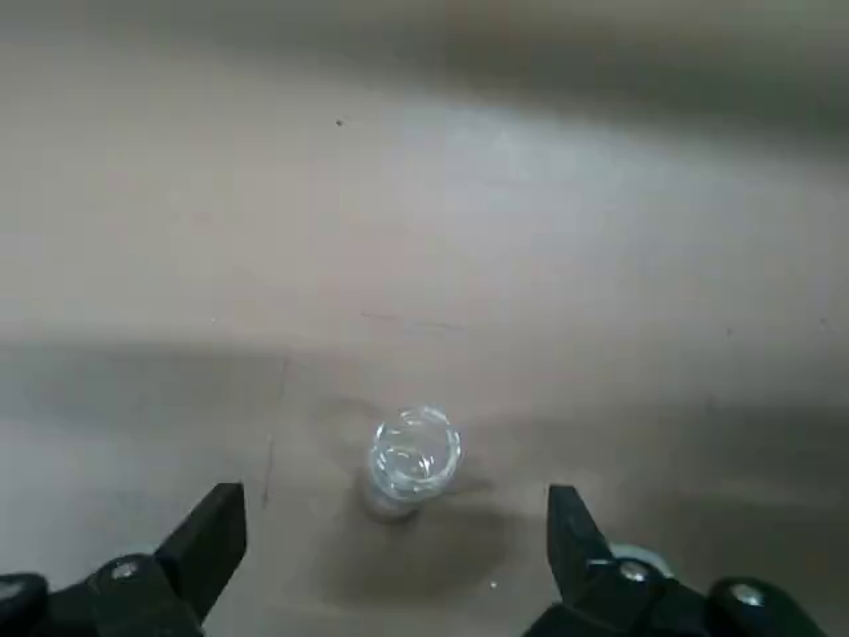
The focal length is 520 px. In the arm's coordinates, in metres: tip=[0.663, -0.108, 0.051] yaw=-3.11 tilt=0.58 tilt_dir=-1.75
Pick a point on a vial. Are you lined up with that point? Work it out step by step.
Vial: at (414, 454)
Where the gripper would land: (391, 508)
Gap right in the image ≈ 0.008 m
Gap up in the image ≈ 0.020 m
Image right, in the arm's axes = (cos(yaw), sin(yaw)) = (cos(-3.11), sin(-3.11)) = (-1.000, -0.032)
Image up, in the arm's axes = (-sin(yaw), cos(yaw)) = (0.032, -1.000)
Move = gap right × image right + gap up × image up = 0.008 × (-1.000, -0.032) + 0.020 × (0.032, -1.000) = (-0.007, -0.020) m
Goal = tip + move = (0.663, -0.108) + (-0.007, -0.020) = (0.656, -0.128) m
Length of the move = √((-0.007)² + (-0.020)²) = 0.021 m
Lined up (within 0.02 m)? 0.021 ≥ 0.02, so no
